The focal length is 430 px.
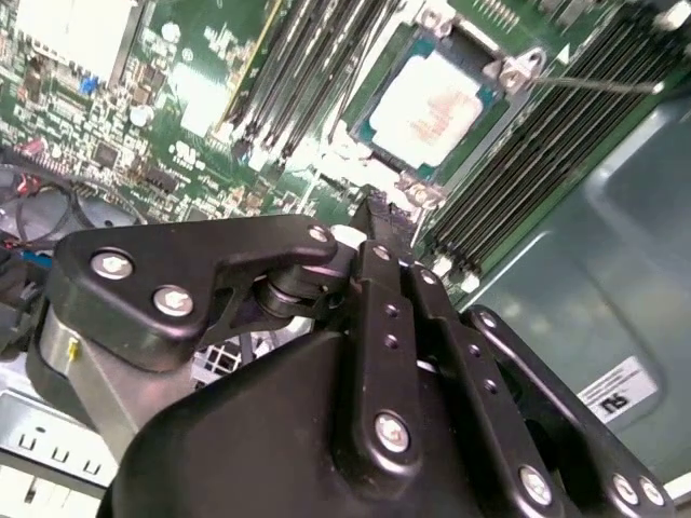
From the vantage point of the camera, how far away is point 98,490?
0.258 m

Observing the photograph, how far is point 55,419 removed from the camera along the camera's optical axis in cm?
22.9

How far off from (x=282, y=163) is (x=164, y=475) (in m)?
0.195

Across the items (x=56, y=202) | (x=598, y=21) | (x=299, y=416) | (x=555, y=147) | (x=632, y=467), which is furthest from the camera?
(x=56, y=202)

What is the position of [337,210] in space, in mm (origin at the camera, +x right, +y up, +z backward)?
(-4, 26, -243)

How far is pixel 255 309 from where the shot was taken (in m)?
0.109

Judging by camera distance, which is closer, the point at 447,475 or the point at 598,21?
the point at 447,475

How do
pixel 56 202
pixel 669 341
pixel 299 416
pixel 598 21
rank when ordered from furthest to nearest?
pixel 56 202 > pixel 598 21 > pixel 669 341 > pixel 299 416

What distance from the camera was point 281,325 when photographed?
0.363 ft

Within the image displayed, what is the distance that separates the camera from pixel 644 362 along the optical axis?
0.490ft

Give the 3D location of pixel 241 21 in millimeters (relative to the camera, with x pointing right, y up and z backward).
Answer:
(-47, 108, -195)

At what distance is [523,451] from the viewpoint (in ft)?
0.234

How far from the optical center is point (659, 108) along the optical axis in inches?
8.00

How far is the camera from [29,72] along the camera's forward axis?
8.35 inches

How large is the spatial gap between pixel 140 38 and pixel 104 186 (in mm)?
87

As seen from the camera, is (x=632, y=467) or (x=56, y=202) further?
(x=56, y=202)

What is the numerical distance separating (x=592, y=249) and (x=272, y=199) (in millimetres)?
165

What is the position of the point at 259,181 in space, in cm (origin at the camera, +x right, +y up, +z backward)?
(-4.6, 4.1, -23.7)

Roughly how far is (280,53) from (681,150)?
184 mm

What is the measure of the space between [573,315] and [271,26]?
0.179 meters

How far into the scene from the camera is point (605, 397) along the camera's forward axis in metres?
0.155

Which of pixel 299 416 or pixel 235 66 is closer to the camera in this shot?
pixel 299 416
